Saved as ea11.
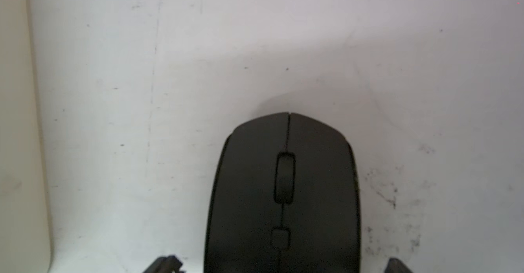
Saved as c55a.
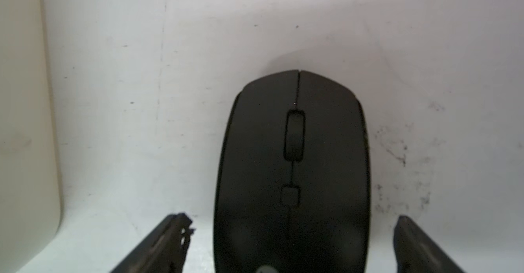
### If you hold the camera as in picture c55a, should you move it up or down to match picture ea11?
up

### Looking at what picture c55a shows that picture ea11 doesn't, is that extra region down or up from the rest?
down

